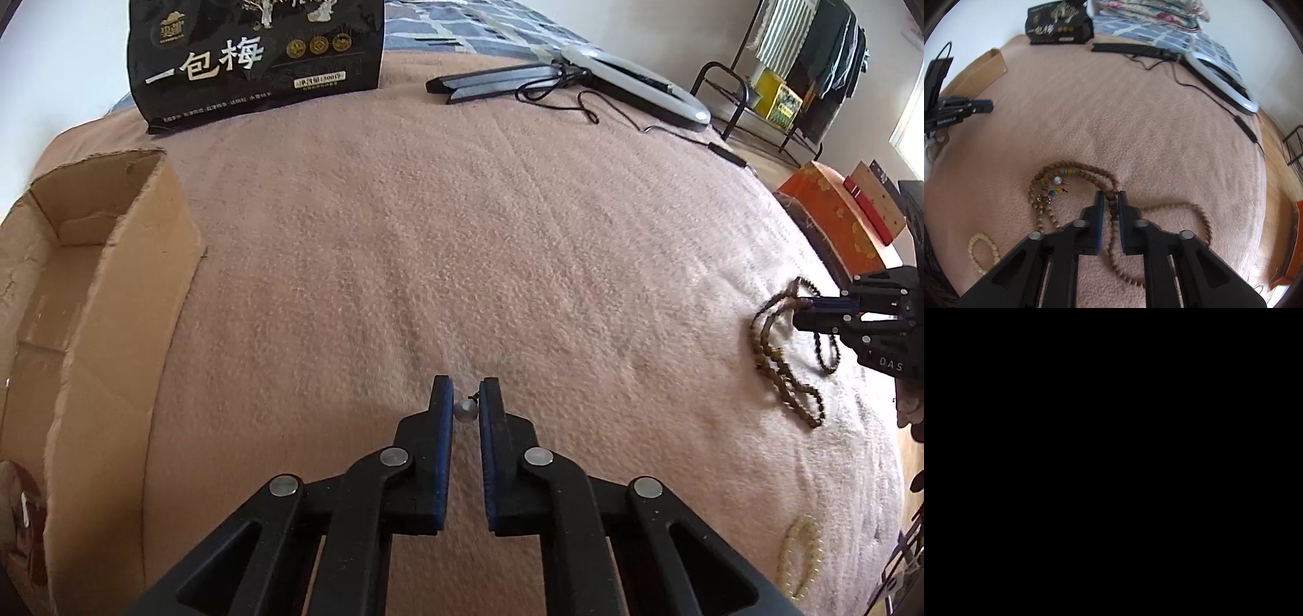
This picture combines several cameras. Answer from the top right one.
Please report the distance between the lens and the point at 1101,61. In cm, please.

Maybe 25.5 cm.

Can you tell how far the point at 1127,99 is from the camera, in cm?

I'd estimate 19.8 cm.

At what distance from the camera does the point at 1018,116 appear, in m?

0.182 m, roughly.

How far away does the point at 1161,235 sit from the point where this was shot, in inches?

2.5 in.

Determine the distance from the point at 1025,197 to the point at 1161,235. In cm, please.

Around 13.4 cm.

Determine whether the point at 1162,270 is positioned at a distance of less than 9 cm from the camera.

yes

